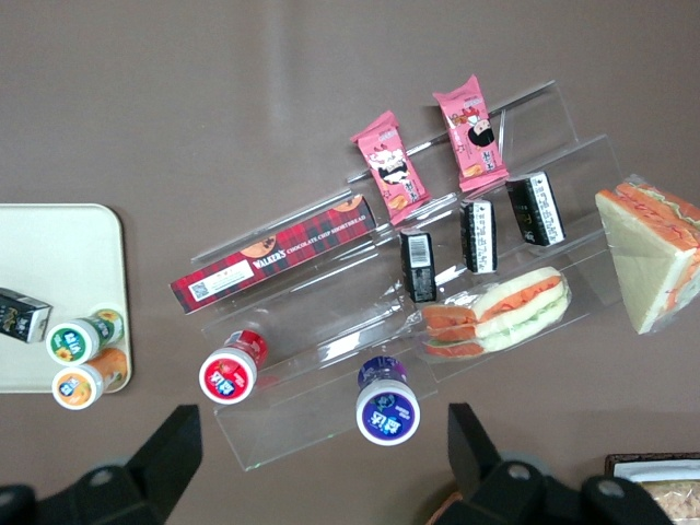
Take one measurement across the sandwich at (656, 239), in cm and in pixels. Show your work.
Physical size ≈ 12.2 cm
Edge pixels: (641, 184), (676, 311)
Size in the image = √((676 - 641)² + (311 - 184)²) = 132 px
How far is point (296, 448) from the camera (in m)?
0.593
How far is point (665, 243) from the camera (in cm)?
33.3
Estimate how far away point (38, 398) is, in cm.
60.0
